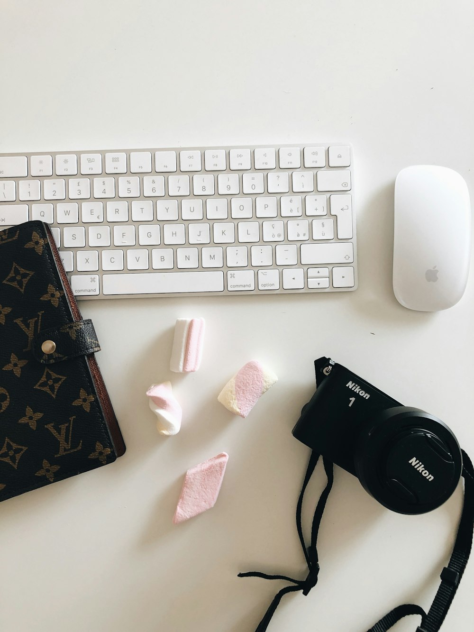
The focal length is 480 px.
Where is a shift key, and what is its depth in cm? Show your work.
Position in the image: (327, 253)
Edges: (301, 254), (353, 252)
Span in the image = √((353 - 301)² + (254 - 252)²) = 52 px
True span ≈ 4.0 cm
Distance = focal length × true span / span in the image = 480 × 4.0 / 52 = 36.9 cm
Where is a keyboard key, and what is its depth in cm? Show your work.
Position in the image: (163, 282)
Edges: (102, 284), (223, 281)
Span in the image = √((223 - 102)² + (284 - 281)²) = 121 px
True span ≈ 9.1 cm
Distance = focal length × true span / span in the image = 480 × 9.1 / 121 = 36.1 cm
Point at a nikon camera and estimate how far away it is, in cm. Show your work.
Position in the image: (380, 441)
Edges: (314, 394), (452, 493)
Span in the image = √((452 - 314)² + (493 - 394)²) = 170 px
True span ≈ 11.4 cm
Distance = focal length × true span / span in the image = 480 × 11.4 / 170 = 32.2 cm
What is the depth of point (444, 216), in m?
0.342
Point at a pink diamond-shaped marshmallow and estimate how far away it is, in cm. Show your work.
Position in the image: (201, 488)
Edges: (177, 524), (224, 452)
Span in the image = √((224 - 177)² + (524 - 452)²) = 86 px
True span ≈ 6.5 cm
Distance = focal length × true span / span in the image = 480 × 6.5 / 86 = 36.3 cm
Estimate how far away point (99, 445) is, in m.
0.349
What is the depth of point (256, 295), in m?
0.368
